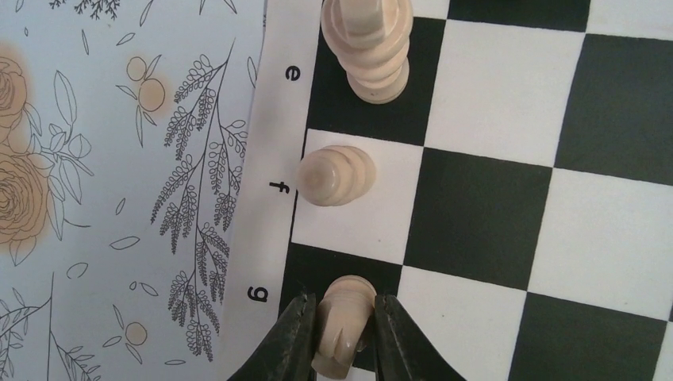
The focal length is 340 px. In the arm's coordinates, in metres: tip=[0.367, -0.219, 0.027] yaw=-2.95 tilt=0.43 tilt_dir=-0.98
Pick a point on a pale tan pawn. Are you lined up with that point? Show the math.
Pale tan pawn: pixel (337, 170)
Going straight down, the gripper lands at: (344, 313)
Offset right in the image ≈ 0.003 m
Offset up in the image ≈ 0.039 m
Image right, in the arm's axes = (cos(yaw), sin(yaw)) = (cos(-2.95), sin(-2.95)) = (-0.982, -0.190)
Image up, in the arm's axes = (-sin(yaw), cos(yaw)) = (0.190, -0.982)
Move = offset right × image right + offset up × image up = 0.003 × (-0.982, -0.190) + 0.039 × (0.190, -0.982) = (0.004, -0.039) m
New position = tip + move = (0.367, -0.219) + (0.004, -0.039) = (0.371, -0.258) m
Length of the move = √(0.004² + (-0.039)²) = 0.039 m
Lined up (within 0.02 m)? 0.039 ≥ 0.02, so no
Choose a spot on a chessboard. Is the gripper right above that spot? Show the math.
Chessboard: pixel (508, 226)
Going straight down, the gripper lands at: (344, 313)
Offset right in the image ≈ 0.047 m
Offset up in the image ≈ 0.021 m
Image right, in the arm's axes = (cos(yaw), sin(yaw)) = (cos(-2.95), sin(-2.95)) = (-0.982, -0.190)
Image up, in the arm's axes = (-sin(yaw), cos(yaw)) = (0.190, -0.982)
Move = offset right × image right + offset up × image up = 0.047 × (-0.982, -0.190) + 0.021 × (0.190, -0.982) = (-0.042, -0.030) m
New position = tip + move = (0.367, -0.219) + (-0.042, -0.030) = (0.325, -0.249) m
Length of the move = √((-0.042)² + (-0.030)²) = 0.052 m
Lined up (within 0.02 m)? 0.052 ≥ 0.02, so no
